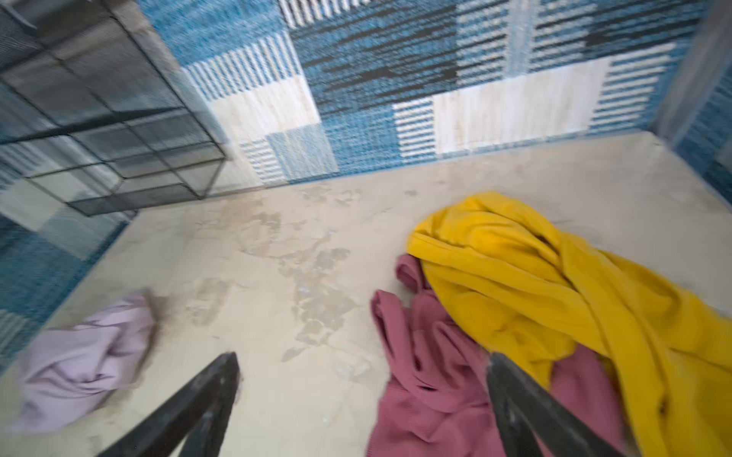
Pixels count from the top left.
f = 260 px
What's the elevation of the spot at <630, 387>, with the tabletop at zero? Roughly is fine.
approximately 3 inches
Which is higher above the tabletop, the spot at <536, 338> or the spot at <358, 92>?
the spot at <358, 92>
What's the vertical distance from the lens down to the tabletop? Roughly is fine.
approximately 13 inches
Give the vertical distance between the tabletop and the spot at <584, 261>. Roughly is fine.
approximately 4 inches
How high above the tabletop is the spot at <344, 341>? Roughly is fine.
approximately 0 inches
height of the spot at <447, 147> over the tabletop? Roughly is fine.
approximately 0 inches
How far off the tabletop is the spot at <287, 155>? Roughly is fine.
approximately 2 inches
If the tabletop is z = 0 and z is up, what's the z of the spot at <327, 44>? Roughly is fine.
approximately 8 inches
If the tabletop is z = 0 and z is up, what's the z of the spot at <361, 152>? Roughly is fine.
approximately 1 inch
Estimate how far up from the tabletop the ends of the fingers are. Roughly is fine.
approximately 9 inches
